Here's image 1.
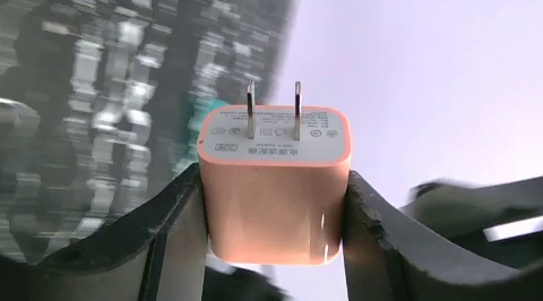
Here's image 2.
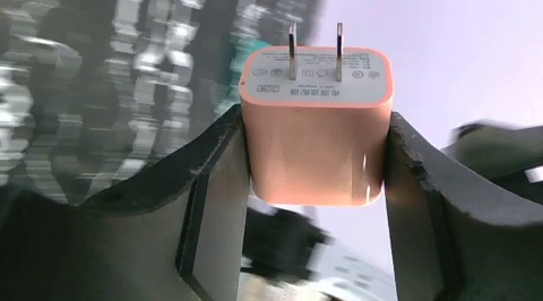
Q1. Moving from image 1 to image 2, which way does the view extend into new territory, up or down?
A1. down

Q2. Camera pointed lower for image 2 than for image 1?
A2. yes

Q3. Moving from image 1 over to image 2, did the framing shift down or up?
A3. down

